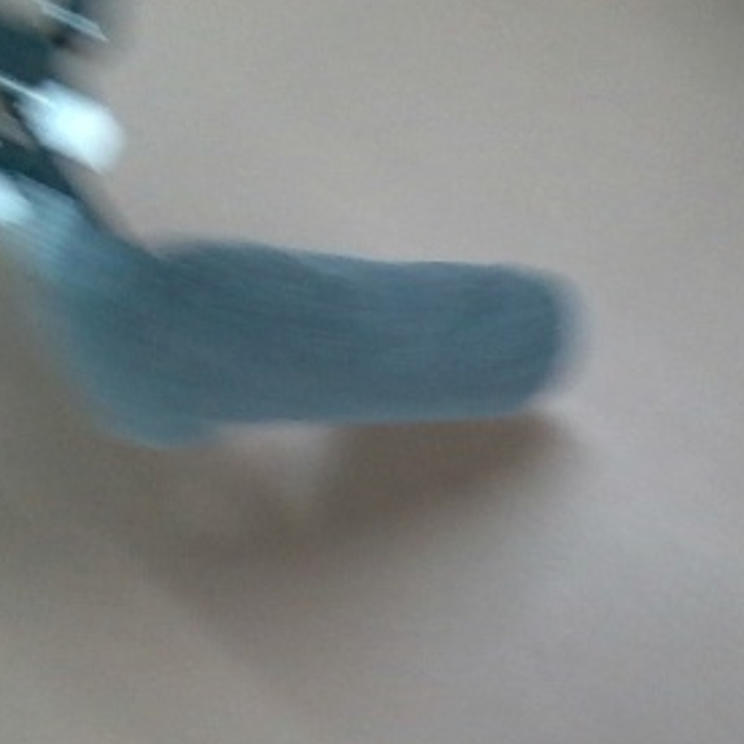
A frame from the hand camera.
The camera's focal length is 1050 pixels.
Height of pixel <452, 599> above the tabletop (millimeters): 0
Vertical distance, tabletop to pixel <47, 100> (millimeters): 249
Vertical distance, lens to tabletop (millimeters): 509
